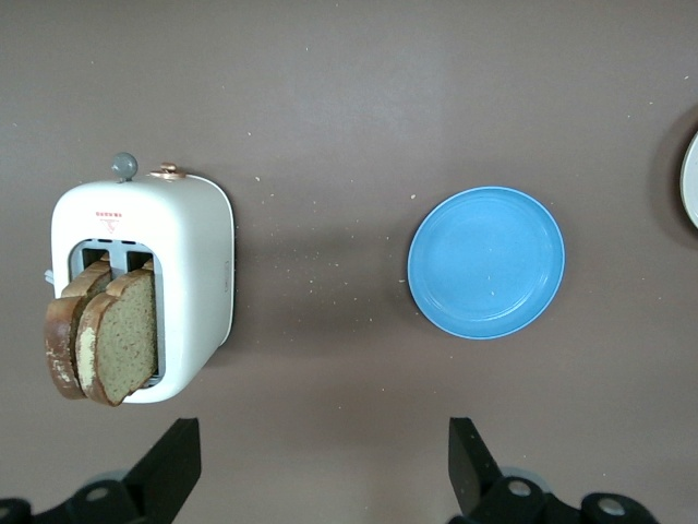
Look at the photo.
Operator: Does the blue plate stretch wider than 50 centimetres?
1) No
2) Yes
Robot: 1
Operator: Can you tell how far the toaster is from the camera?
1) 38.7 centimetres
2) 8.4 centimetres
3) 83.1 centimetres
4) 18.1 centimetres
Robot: 1
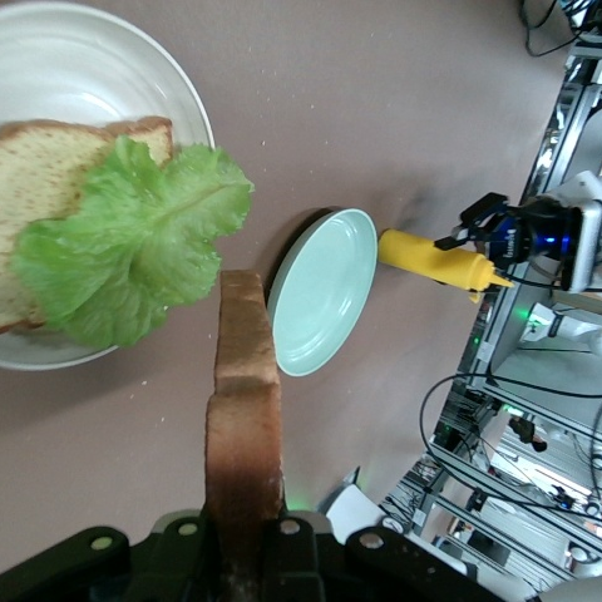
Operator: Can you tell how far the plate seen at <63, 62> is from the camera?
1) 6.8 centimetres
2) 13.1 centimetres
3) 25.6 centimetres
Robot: 3
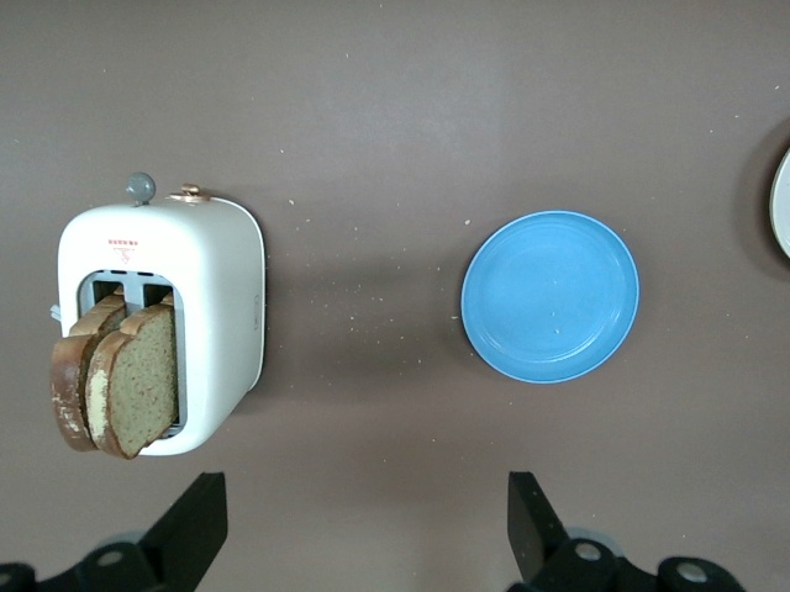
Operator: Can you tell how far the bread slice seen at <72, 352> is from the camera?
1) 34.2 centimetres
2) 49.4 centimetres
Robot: 1
